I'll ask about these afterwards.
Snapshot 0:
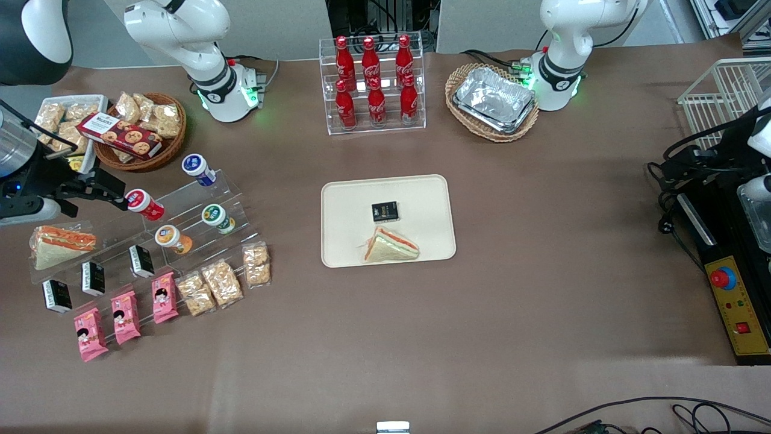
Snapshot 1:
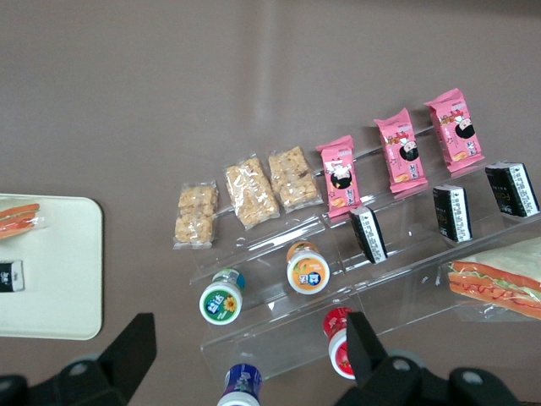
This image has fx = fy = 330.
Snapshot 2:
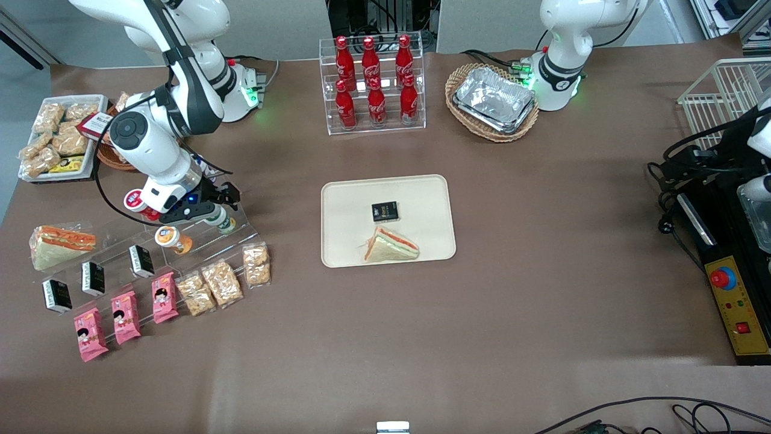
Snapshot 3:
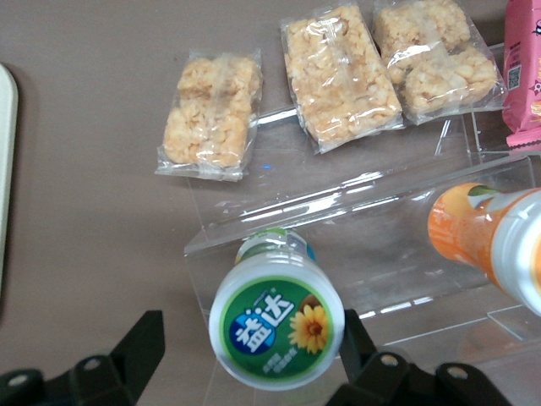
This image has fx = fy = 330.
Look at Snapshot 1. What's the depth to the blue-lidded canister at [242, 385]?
about 16.1 inches

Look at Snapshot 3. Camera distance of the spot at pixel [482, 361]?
about 7.7 inches

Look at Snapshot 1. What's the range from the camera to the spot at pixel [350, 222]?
about 22.5 inches

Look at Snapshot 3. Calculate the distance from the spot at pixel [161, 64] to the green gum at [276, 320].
about 9.9 inches

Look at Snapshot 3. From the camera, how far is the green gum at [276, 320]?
about 5.1 inches

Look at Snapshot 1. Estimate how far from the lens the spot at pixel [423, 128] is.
about 22.3 inches

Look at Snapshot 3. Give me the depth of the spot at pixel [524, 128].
about 9.1 inches

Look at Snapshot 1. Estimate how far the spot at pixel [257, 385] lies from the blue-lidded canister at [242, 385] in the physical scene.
about 1.0 inches

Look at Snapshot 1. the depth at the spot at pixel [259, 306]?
about 23.6 inches

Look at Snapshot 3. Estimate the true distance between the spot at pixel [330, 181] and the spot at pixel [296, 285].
about 7.0 inches

